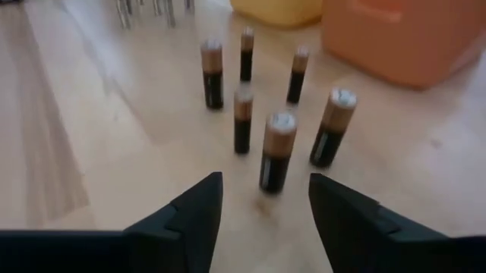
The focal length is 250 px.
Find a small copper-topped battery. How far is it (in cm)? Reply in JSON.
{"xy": [211, 48], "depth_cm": 15.6}
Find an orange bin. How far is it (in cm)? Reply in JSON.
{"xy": [411, 40], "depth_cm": 18.3}
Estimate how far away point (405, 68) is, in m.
0.199
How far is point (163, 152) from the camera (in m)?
0.155
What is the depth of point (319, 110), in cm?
19.1
